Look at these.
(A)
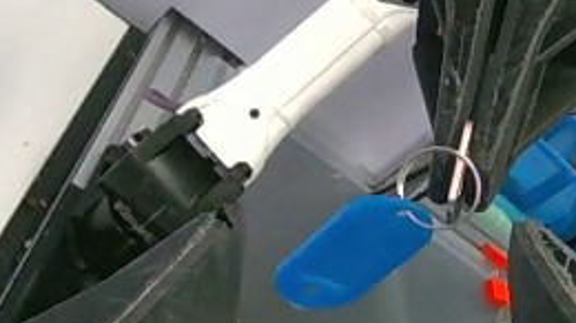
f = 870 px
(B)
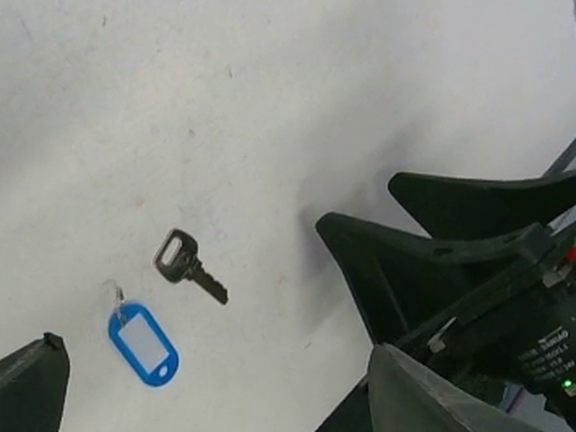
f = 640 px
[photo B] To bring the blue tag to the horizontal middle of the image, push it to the right.
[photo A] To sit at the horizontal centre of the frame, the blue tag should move left.
